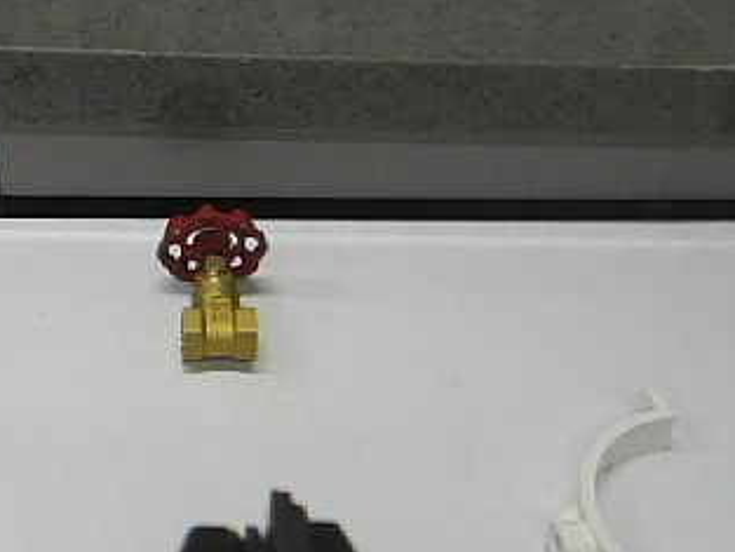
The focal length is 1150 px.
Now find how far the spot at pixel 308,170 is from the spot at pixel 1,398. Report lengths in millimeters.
Around 212 millimeters
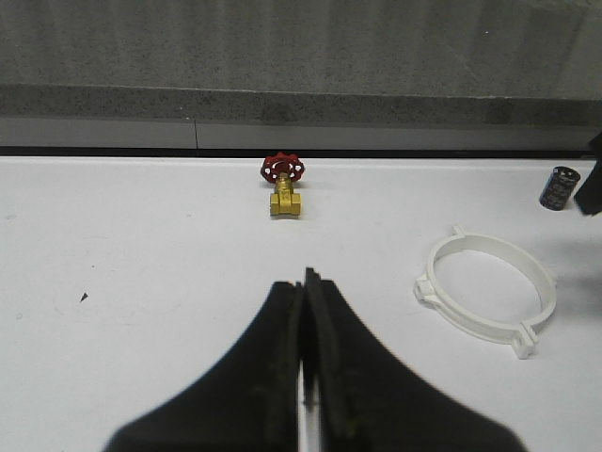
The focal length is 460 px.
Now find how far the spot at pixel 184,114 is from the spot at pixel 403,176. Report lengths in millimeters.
Around 283 millimeters
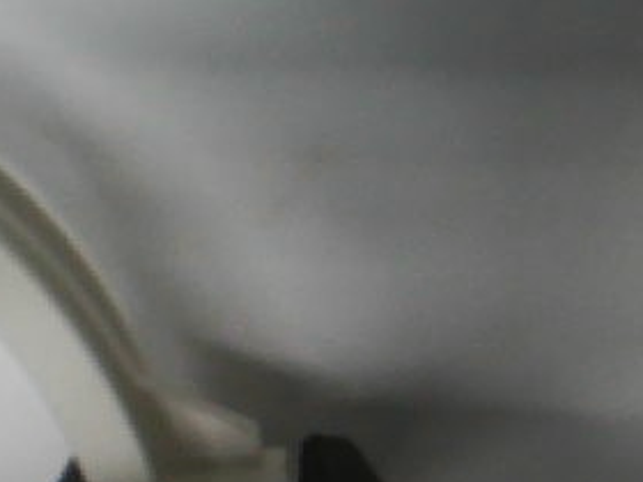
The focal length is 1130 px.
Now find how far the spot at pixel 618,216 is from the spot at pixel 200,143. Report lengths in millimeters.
Around 46 millimeters
